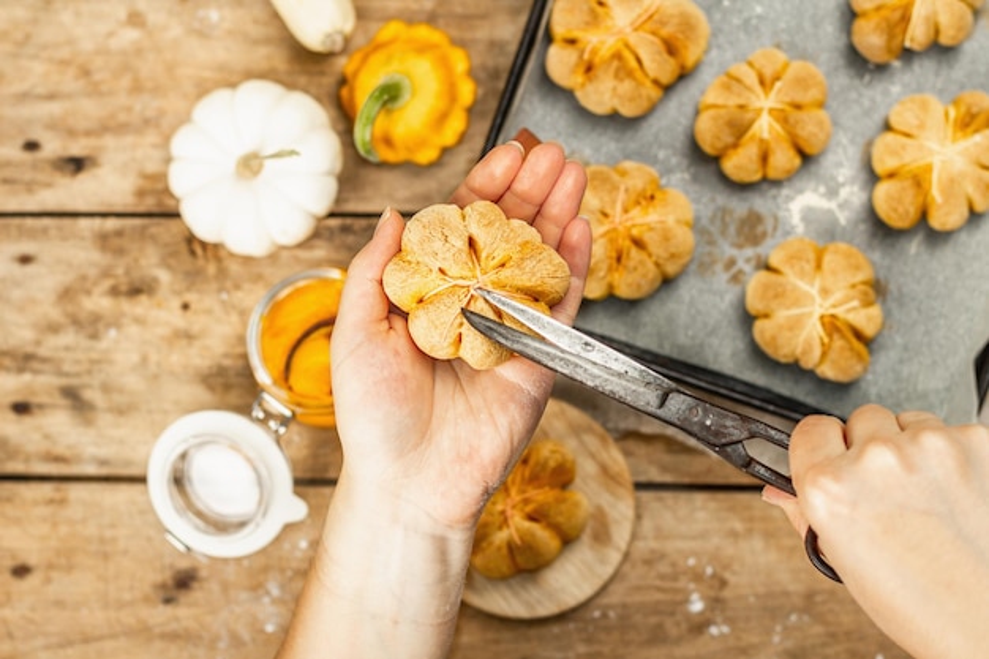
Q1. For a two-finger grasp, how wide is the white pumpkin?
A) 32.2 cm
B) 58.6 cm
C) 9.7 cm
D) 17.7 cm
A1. C

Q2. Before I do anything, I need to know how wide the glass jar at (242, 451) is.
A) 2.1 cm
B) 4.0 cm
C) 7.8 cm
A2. C

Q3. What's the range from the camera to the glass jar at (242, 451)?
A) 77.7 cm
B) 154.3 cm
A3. A

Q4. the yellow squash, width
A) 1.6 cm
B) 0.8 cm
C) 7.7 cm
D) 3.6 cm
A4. C

